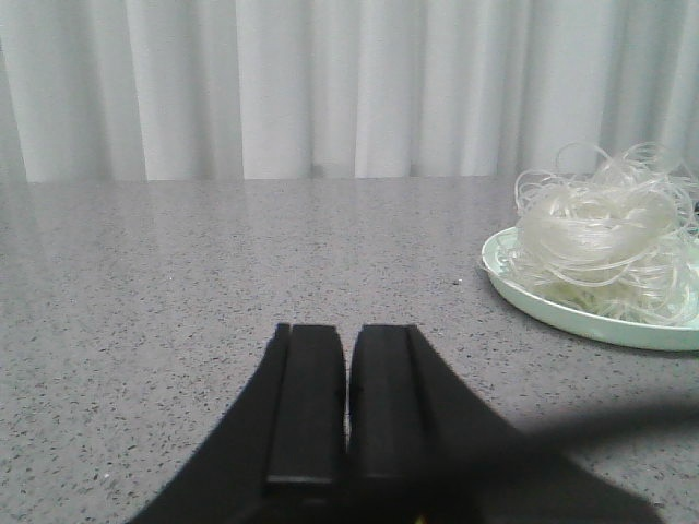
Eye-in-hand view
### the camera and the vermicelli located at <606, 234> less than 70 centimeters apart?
Yes.

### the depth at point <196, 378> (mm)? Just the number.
286

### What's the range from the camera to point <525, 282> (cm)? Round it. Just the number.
35

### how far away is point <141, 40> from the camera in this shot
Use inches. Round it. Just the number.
25

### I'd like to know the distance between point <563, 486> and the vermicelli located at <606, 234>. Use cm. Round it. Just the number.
28

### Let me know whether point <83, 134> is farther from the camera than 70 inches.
No.

